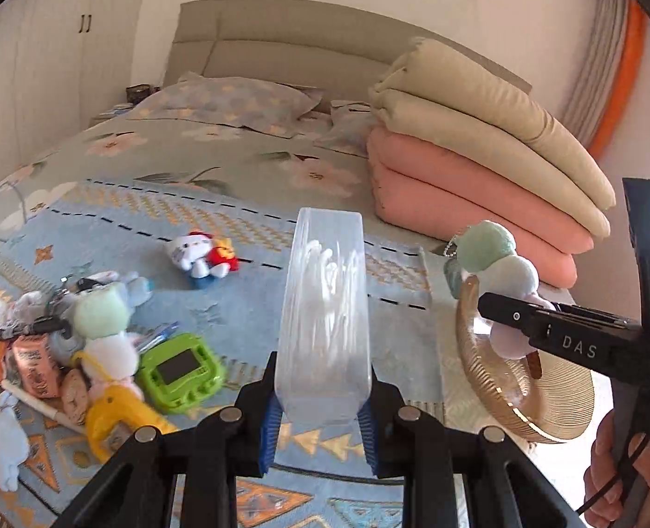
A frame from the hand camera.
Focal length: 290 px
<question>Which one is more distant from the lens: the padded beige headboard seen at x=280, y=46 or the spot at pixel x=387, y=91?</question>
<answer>The padded beige headboard seen at x=280, y=46</answer>
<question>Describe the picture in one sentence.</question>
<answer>A black gripper holds a clear container of white cotton swabs over a bed with small toys, a woven basket and a stack of folded beige and pink bedding.</answer>
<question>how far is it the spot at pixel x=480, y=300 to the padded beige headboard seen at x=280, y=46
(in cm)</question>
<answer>140.9 cm</answer>
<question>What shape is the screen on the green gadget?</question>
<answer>The screen is rectangular.</answer>
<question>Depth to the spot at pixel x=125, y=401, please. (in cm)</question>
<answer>14.6 cm</answer>
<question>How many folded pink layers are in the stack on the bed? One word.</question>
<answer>Two</answer>
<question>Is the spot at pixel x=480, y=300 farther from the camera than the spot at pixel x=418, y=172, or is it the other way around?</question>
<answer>The spot at pixel x=418, y=172</answer>
